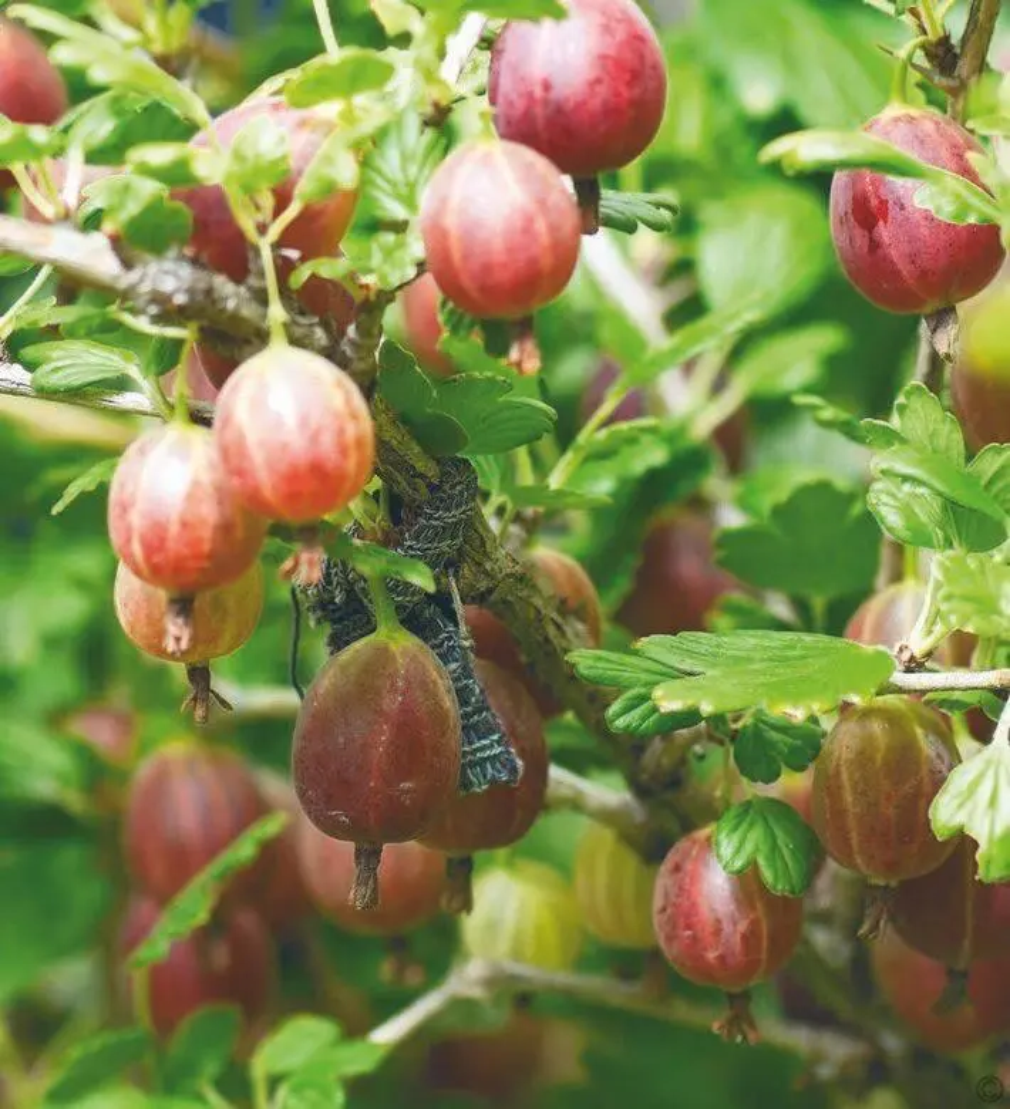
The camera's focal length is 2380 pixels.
Which of the branch near x=608, y=998 and the red gooseberry near x=377, y=747 is at the front, depth-wise? Tell me briefly.
The red gooseberry, by the look of it.
will need to grip the red gooseberry near x=377, y=747, how wide is it
Roughly is fine. Tell me briefly.
2 cm wide.
Let me know the depth of the green leaf near x=763, y=671. Roughly is fine. Tell me briefly.
26 cm.
Compute the real length of the red gooseberry near x=377, y=747. Roughly is fine. Tell me briefly.
3 cm or so.
